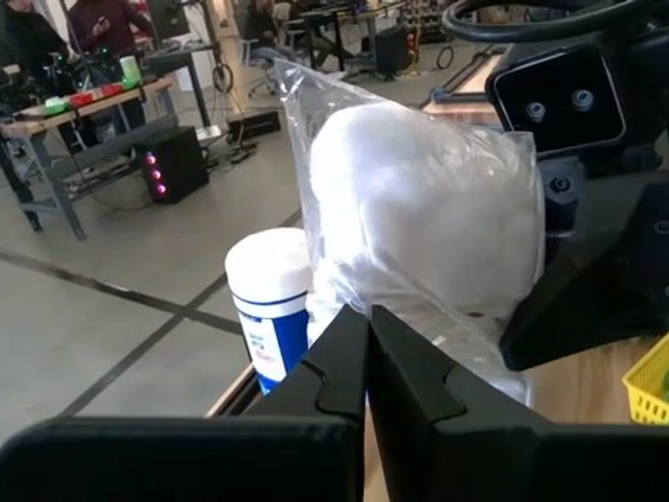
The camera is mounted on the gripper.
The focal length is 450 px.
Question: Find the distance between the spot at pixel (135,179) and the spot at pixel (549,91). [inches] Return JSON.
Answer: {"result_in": 211.7}

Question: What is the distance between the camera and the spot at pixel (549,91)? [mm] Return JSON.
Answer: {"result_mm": 189}

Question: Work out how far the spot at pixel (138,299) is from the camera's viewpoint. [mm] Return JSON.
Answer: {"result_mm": 2864}

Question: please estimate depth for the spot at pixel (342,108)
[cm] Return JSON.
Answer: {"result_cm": 15.0}

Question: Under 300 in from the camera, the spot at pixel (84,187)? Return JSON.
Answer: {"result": true}

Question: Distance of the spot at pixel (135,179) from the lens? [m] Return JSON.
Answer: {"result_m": 4.985}

